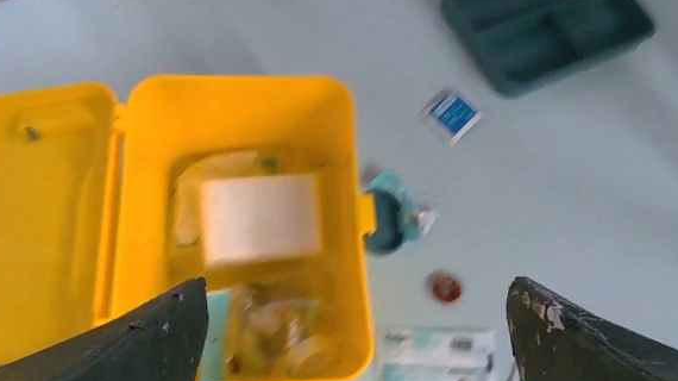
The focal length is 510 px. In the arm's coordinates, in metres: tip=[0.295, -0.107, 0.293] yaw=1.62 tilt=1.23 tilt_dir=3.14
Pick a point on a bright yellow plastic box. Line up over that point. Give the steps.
Bright yellow plastic box: pixel (22, 244)
Going straight down, the gripper lands at: (312, 361)
Offset right in the image ≈ -0.198 m
Offset up in the image ≈ 0.073 m
Image right, in the arm's axes = (cos(yaw), sin(yaw)) = (cos(1.62), sin(1.62)) = (-0.049, 0.999)
Image up, in the arm's axes = (-sin(yaw), cos(yaw)) = (-0.999, -0.049)
Move = offset right × image right + offset up × image up = -0.198 × (-0.049, 0.999) + 0.073 × (-0.999, -0.049) = (-0.063, -0.201) m
New position = tip + move = (0.295, -0.107) + (-0.063, -0.201) = (0.232, -0.308) m
Distance to move = √((-0.063)² + (-0.201)²) = 0.211 m
Lined up to begin with (within 0.02 m)? 0.211 ≥ 0.02, so no
